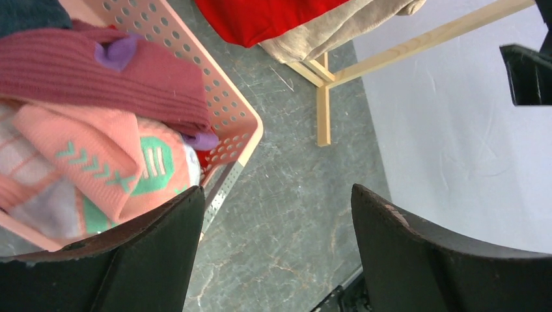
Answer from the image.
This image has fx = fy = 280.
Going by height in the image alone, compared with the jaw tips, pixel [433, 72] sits higher.
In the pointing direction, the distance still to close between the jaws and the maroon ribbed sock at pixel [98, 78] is 10 cm.
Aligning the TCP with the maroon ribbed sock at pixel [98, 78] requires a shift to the left.
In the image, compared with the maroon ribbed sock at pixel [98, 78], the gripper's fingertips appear lower.
